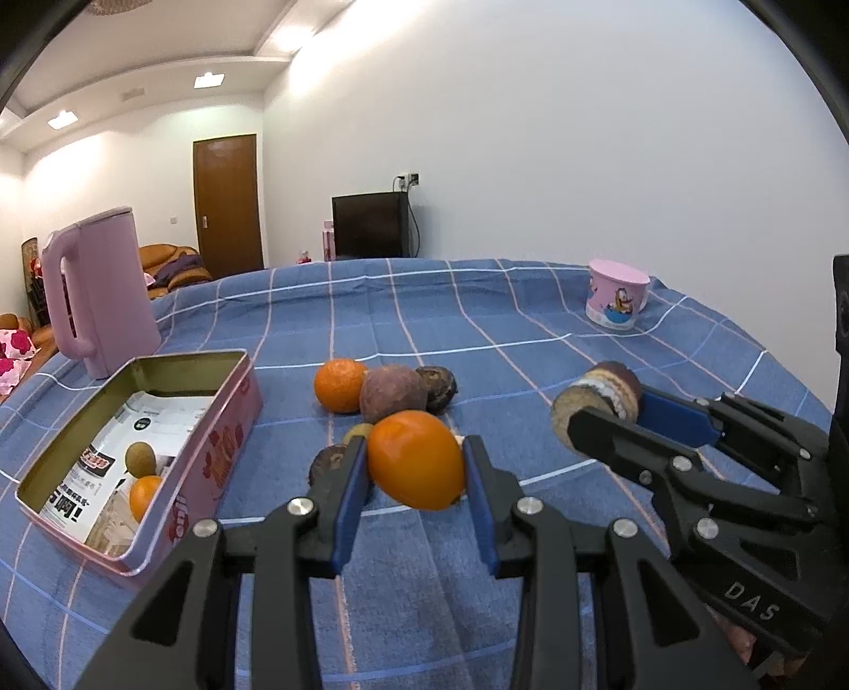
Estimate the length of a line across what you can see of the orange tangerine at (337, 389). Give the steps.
Actual size: about 4.3 cm
Endpoints: (332, 413), (344, 358)
Apparent size = sqrt((344 - 332)^2 + (413 - 358)^2) = 56 px
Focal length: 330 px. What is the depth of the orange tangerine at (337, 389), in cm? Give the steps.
Depth = focal length * actual size / apparent size = 330 * 4.3 / 56 = 25.3 cm
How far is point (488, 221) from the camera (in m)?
1.350
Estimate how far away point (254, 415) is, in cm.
23.6
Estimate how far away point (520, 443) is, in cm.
21.5
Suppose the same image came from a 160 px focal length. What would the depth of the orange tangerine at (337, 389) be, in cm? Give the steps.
Depth = focal length * actual size / apparent size = 160 * 4.3 / 56 = 12.3 cm
